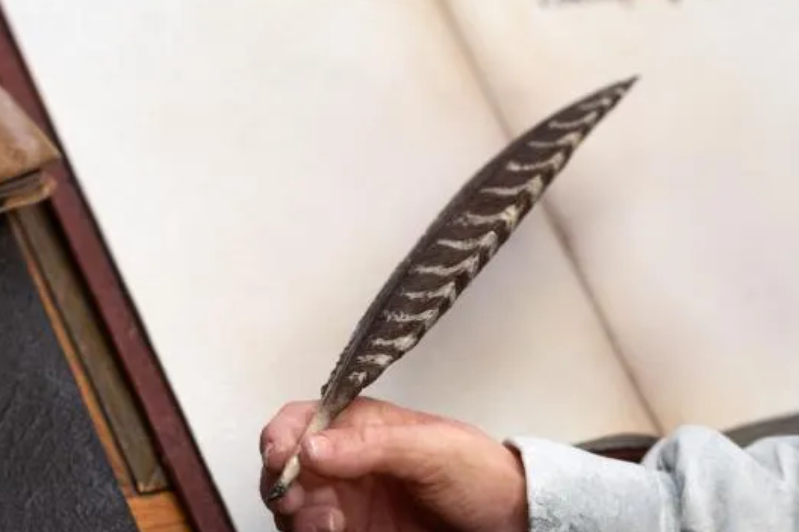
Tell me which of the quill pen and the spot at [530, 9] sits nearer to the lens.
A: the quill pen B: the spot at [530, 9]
A: the quill pen
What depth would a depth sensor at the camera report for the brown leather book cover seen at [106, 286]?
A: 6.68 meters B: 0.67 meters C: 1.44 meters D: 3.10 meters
C: 1.44 meters
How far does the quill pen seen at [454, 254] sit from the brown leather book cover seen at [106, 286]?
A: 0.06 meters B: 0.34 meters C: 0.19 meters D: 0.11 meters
C: 0.19 meters
